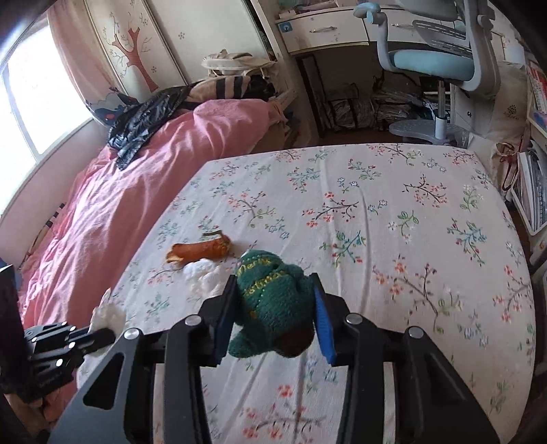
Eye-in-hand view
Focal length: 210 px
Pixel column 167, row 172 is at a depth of 38.2cm.
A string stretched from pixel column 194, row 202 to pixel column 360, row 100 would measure 122.4cm.
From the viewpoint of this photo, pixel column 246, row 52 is 77.4cm away.
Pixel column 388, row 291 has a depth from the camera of 14.1cm.
